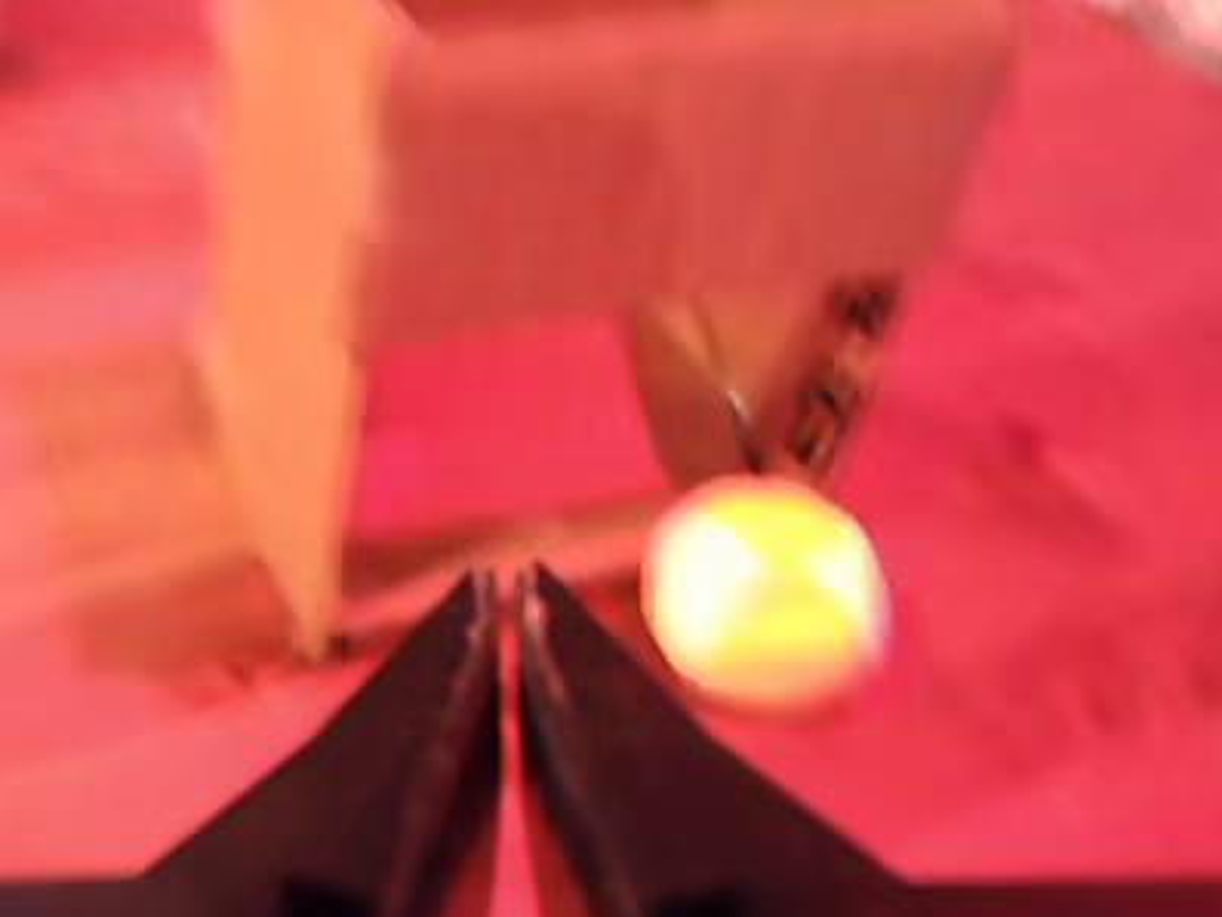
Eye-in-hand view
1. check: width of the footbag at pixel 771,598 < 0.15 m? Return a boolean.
true
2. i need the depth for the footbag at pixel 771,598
34.0 cm
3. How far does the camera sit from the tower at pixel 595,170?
28.1 cm
